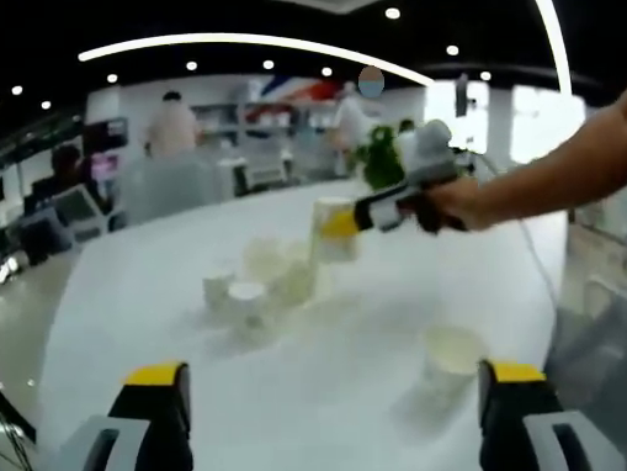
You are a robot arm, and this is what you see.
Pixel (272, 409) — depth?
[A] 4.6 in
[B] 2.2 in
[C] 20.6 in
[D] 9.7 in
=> [D]
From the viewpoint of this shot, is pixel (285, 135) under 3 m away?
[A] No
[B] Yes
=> [A]
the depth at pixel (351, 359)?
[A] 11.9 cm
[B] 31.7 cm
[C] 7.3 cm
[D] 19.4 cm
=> [B]
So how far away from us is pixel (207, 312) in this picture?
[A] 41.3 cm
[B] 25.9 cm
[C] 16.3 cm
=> [A]
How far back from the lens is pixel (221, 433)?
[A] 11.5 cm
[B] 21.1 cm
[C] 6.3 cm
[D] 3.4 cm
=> [B]
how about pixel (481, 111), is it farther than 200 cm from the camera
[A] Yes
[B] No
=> [A]
